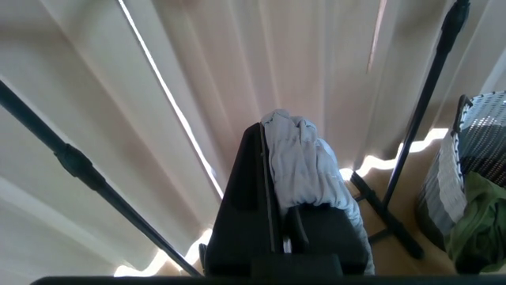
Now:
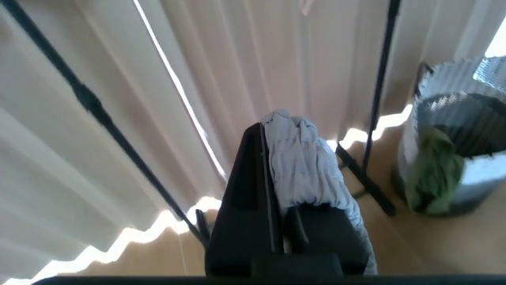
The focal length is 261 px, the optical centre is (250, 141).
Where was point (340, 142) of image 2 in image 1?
[356, 170]
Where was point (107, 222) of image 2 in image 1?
[102, 261]
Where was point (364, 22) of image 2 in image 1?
[396, 48]
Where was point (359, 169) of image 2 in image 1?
[379, 203]
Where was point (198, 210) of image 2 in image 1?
[201, 245]
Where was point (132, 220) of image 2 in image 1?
[128, 258]
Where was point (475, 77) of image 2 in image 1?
out of view
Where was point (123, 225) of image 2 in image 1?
[119, 263]
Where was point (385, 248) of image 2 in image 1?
out of view
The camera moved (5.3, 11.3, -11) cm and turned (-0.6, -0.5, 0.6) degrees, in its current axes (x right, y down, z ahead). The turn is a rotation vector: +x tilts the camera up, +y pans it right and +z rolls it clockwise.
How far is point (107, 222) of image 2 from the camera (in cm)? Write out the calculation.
In image 1: (102, 261)
Lens distortion: small
Corrected for the turn = (102, 261) rotated by (0.6, 0.5, -0.6) degrees = (107, 259)
Shift in y = 259 - 222 = 37 px
Pixels from centre = 259 - 141 = 118 px
Depth = (focal length · move down - pixels from centre · move ahead) / shift = (261 · 11.3 - 118 · (-11)) / 37 = (2949.3 - (-1298)) / 37 = 4247.3 / 37 = 114.8 cm
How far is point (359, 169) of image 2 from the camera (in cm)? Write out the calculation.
In image 1: (379, 203)
Lens distortion: small
Corrected for the turn = (379, 203) rotated by (0.6, 0.5, -0.6) degrees = (382, 199)
Shift in y = 199 - 169 = 30 px
Pixels from centre = 199 - 141 = 58 px
Depth = (focal length · move down - pixels from centre · move ahead) / shift = (261 · 11.3 - 58 · (-11)) / 30 = (2949.3 - (-638)) / 30 = 3587.3 / 30 = 119.6 cm
